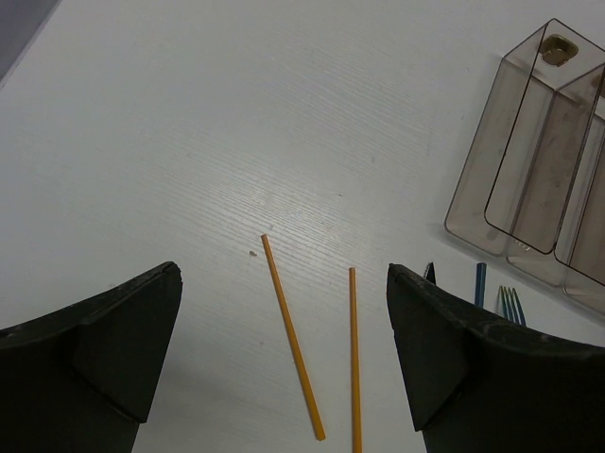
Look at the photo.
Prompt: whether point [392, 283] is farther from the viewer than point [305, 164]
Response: no

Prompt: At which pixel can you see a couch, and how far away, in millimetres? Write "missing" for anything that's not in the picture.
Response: missing

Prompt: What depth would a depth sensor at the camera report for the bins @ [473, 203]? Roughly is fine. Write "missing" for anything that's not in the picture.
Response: 391mm

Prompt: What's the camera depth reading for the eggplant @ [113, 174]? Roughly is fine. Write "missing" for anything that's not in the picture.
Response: missing

